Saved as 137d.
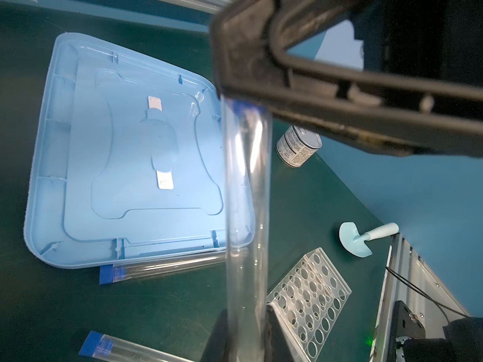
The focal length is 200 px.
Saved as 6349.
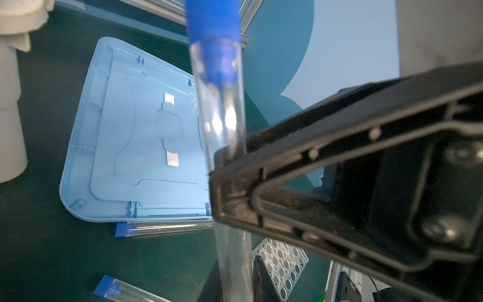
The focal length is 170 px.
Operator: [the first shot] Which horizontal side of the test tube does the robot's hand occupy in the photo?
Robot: right
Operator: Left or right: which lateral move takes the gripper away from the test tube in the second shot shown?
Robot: right
